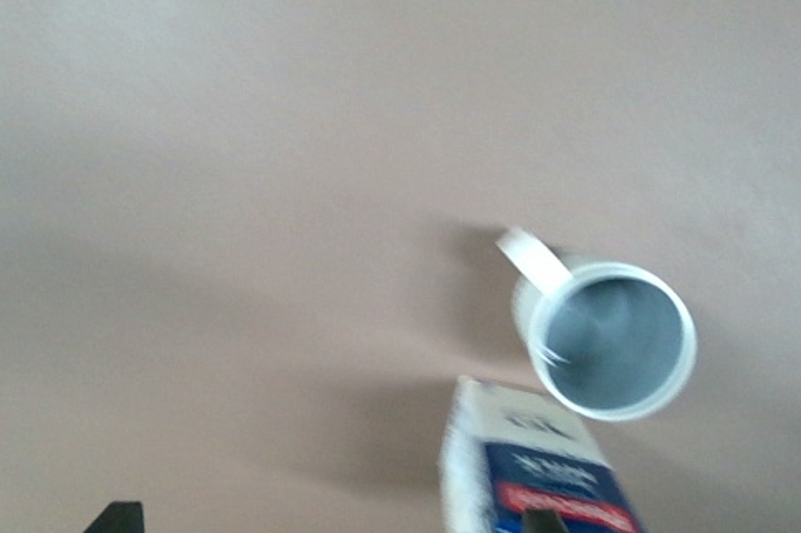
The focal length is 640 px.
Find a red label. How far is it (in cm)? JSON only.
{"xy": [603, 512], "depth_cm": 28.9}
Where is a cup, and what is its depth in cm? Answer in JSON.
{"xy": [609, 335], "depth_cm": 42.8}
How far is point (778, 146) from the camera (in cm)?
40.2
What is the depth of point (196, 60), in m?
0.420
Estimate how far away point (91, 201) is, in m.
0.444
